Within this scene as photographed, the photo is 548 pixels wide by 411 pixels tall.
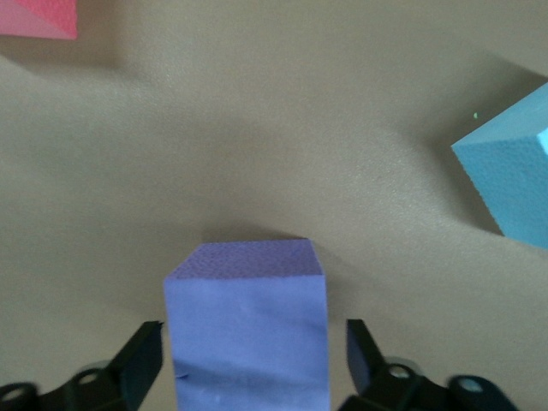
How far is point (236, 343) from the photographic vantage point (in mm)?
119

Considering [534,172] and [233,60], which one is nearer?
[534,172]

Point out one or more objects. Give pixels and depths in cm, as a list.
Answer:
- purple block [247, 321]: 11.8 cm

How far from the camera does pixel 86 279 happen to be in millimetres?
183

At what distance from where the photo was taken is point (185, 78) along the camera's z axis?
0.556ft

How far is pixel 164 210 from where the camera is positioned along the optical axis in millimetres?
178

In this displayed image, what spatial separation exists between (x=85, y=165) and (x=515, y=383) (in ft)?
0.878

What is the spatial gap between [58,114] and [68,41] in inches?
1.47

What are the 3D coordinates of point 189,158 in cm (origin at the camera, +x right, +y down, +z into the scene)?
(-4.6, -2.5, 17.4)

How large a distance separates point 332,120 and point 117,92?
0.112 m

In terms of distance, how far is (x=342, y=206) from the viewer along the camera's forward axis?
176 millimetres

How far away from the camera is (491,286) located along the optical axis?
0.591 ft

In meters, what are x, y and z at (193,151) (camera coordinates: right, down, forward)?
(-0.044, -0.029, 0.174)

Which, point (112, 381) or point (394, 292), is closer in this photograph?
point (112, 381)

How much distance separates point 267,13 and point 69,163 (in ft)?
0.426

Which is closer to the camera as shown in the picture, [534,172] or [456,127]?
[534,172]

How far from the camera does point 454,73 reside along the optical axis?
0.547 ft

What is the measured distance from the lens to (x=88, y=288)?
7.25 inches
